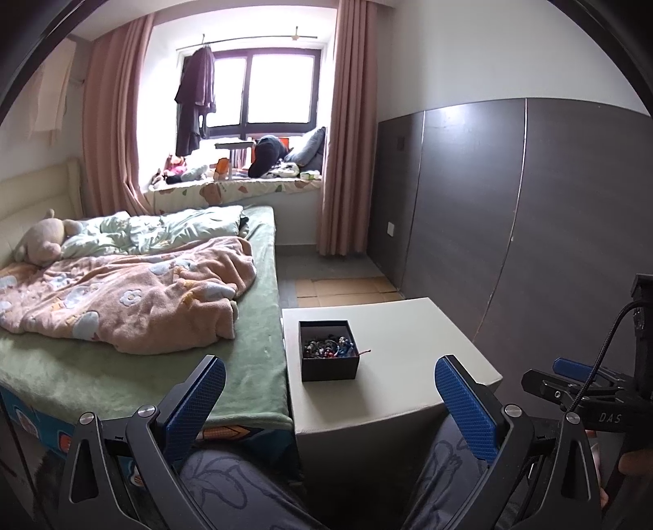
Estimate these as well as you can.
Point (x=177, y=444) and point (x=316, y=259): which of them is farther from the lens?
Point (x=316, y=259).
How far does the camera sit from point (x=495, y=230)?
0.79 meters.
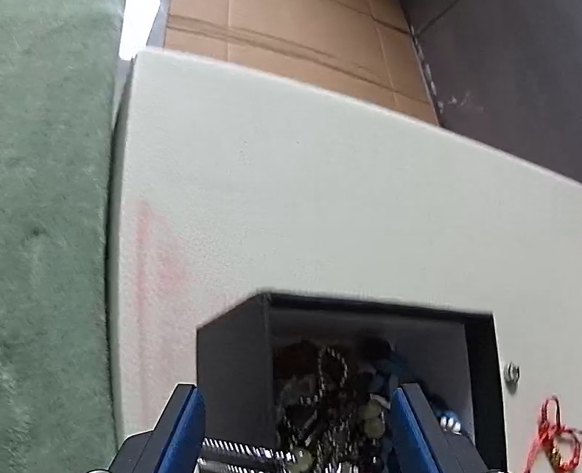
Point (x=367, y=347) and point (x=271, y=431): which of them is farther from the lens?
Point (x=367, y=347).
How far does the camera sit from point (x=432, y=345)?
0.17 meters.
